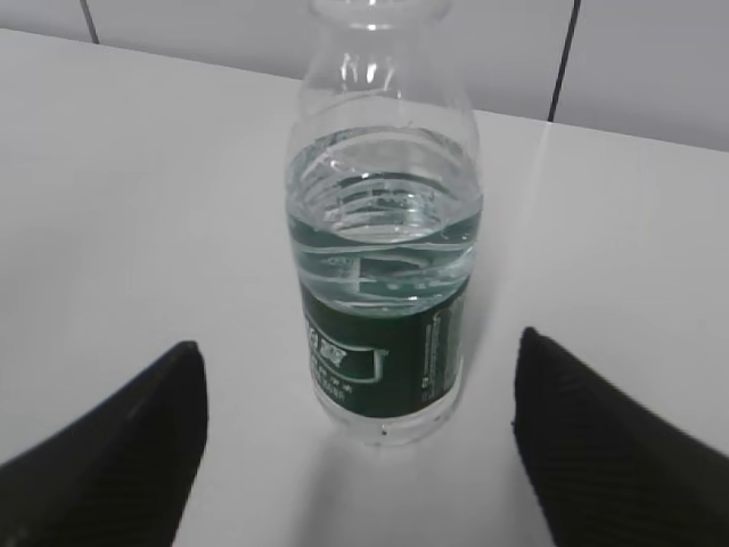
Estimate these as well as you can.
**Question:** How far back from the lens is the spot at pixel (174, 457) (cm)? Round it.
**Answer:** 10 centimetres

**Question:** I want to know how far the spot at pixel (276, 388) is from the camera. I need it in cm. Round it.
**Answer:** 23 centimetres

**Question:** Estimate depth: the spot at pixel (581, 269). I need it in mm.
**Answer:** 285 millimetres

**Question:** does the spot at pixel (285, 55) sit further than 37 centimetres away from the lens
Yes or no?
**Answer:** yes

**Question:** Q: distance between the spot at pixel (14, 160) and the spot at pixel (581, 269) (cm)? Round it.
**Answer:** 36 centimetres

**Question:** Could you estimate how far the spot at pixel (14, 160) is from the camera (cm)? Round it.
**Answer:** 37 centimetres

